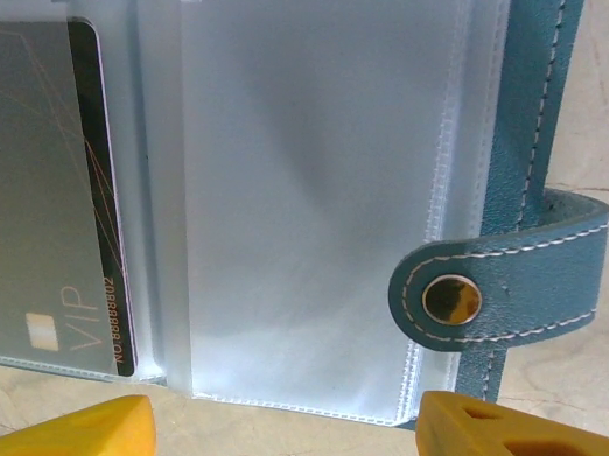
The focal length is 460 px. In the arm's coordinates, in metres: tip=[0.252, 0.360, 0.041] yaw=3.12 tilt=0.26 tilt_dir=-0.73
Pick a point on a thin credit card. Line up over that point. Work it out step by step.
Thin credit card: pixel (14, 175)
Where the gripper would land: (299, 367)
Offset right in the image ~ -0.066 m
Offset up in the image ~ 0.047 m
Image right, in the arm's axes = (cos(yaw), sin(yaw)) = (cos(3.12), sin(3.12)) = (-1.000, 0.022)
Image up, in the arm's axes = (-sin(yaw), cos(yaw)) = (-0.022, -1.000)
Move = offset right * image right + offset up * image up = -0.066 * (-1.000, 0.022) + 0.047 * (-0.022, -1.000) = (0.065, -0.048) m
New position = tip + move = (0.252, 0.360) + (0.065, -0.048) = (0.317, 0.312) m
Distance to move = sqrt(0.065**2 + (-0.048)**2) = 0.081 m
Lined up before the move (within 0.02 m)? 0.081 >= 0.02, so no
